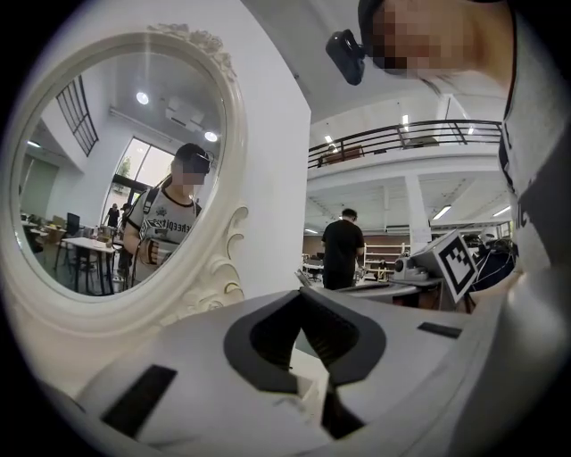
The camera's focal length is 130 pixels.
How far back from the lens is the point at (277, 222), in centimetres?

45.6

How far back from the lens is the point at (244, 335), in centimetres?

5.1

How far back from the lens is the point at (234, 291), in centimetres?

27.3

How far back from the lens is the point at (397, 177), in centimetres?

171.0

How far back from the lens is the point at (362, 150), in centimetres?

226.9

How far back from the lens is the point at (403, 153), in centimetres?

159.0

